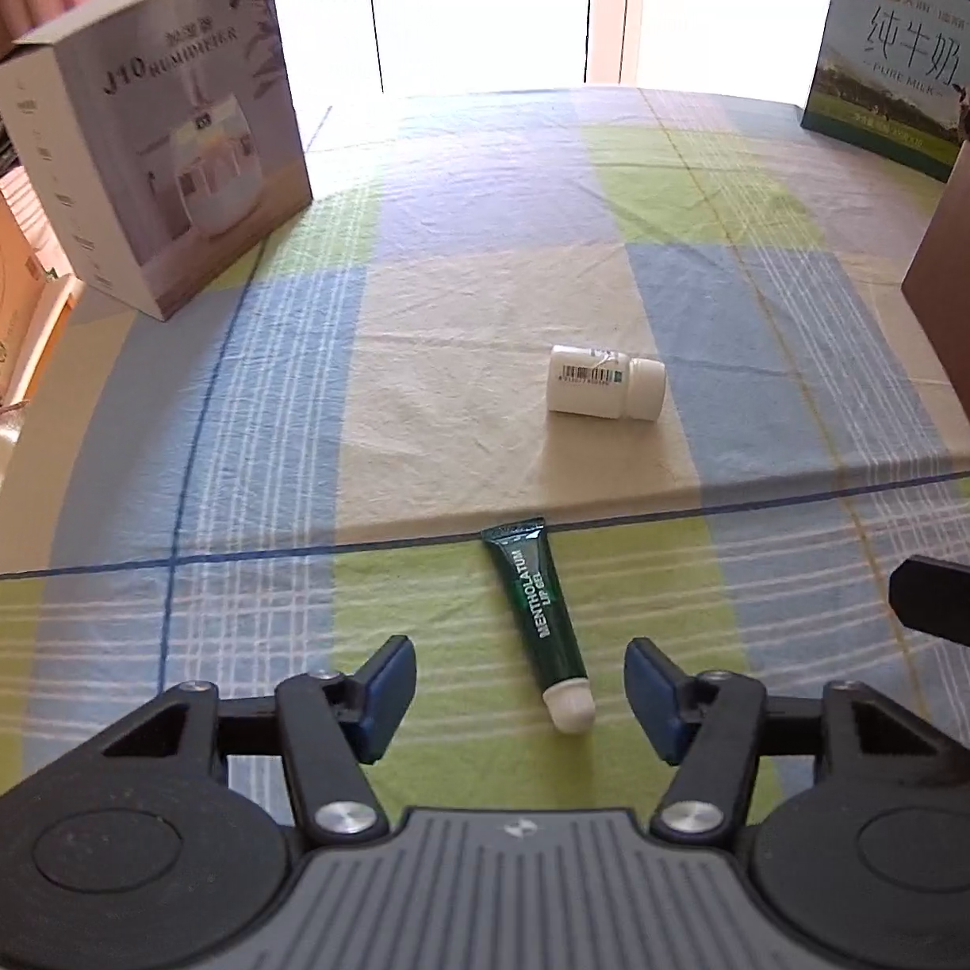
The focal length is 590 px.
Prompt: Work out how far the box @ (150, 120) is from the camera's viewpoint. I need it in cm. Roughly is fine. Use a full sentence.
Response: The box @ (150, 120) sits 20 cm from the camera.

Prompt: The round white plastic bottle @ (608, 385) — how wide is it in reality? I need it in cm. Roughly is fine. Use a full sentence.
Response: The width across the round white plastic bottle @ (608, 385) works out to 3 cm.

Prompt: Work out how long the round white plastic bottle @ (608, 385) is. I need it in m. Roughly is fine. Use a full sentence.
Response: Lengthwise, the round white plastic bottle @ (608, 385) comes in at around 0.05 m.

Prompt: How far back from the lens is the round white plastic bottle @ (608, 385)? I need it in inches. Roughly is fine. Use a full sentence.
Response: The range from the camera to the round white plastic bottle @ (608, 385) is 9 in.

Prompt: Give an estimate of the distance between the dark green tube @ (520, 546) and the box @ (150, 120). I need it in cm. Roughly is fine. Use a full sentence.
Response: Measured in 3D, the distance from the dark green tube @ (520, 546) to the box @ (150, 120) is 27 cm.

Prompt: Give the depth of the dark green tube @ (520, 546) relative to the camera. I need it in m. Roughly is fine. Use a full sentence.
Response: The distance between the lens and the dark green tube @ (520, 546) is 0.21 m.

